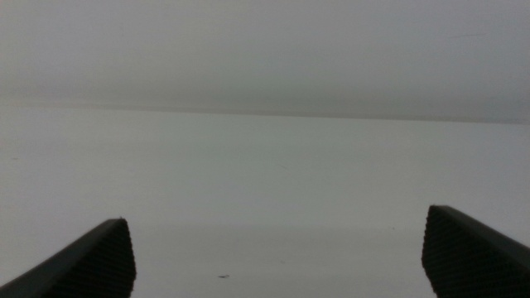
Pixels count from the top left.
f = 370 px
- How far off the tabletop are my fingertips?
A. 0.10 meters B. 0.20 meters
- B
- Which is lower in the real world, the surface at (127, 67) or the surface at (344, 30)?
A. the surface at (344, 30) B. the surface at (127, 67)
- B
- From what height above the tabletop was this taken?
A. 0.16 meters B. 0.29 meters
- B
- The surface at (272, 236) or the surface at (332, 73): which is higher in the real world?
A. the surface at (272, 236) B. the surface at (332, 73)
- B
